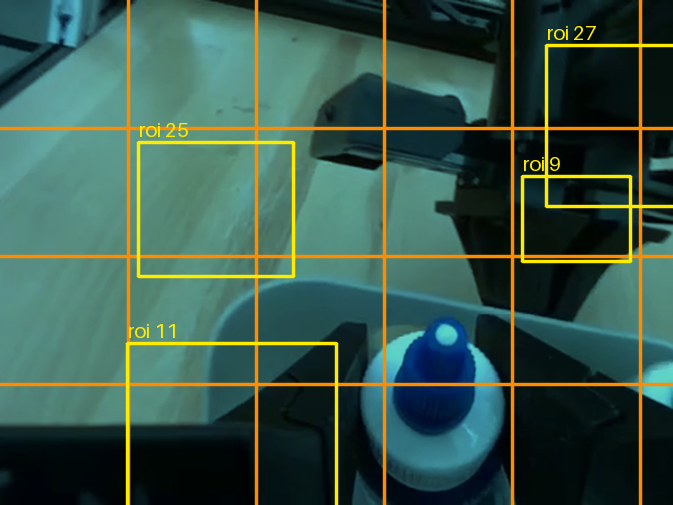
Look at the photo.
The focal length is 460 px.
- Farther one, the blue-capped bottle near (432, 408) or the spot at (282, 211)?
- The spot at (282, 211) is the more distant one.
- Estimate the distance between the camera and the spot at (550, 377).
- Estimated at 7.0 centimeters.
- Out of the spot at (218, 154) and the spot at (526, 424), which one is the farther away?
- The spot at (218, 154).
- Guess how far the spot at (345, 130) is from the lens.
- Somewhere near 12.3 centimeters.
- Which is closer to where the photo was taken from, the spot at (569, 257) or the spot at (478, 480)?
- The spot at (478, 480).
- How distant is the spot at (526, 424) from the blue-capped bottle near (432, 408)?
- Best guess: 1.8 centimeters.
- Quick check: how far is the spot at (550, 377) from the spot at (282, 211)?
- I'd say 19.0 centimeters.
